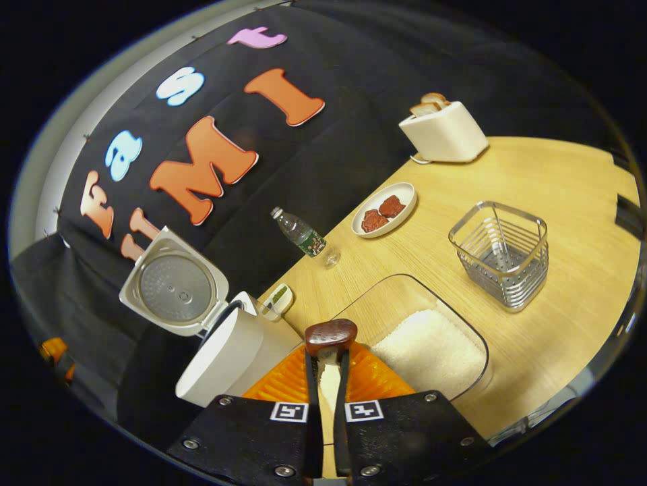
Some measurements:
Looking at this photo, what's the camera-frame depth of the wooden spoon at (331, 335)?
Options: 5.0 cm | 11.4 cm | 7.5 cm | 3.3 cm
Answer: 11.4 cm
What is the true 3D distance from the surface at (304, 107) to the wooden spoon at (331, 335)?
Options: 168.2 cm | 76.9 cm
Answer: 76.9 cm
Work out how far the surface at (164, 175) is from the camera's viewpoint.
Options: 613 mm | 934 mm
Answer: 613 mm
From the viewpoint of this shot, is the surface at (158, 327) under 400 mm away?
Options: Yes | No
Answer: No
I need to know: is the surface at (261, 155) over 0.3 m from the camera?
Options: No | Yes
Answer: Yes
